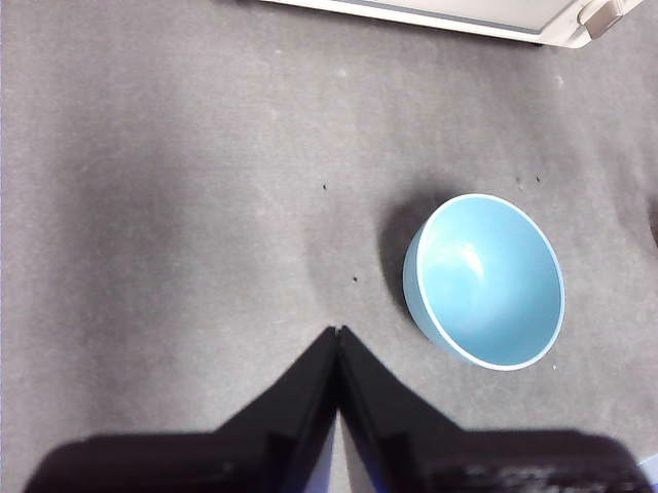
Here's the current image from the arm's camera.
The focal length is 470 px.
- forward distance from the gripper tips along the gripper's axis to the bowl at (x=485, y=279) (centimeters): 23
- the bowl lateral side relative to the gripper: right
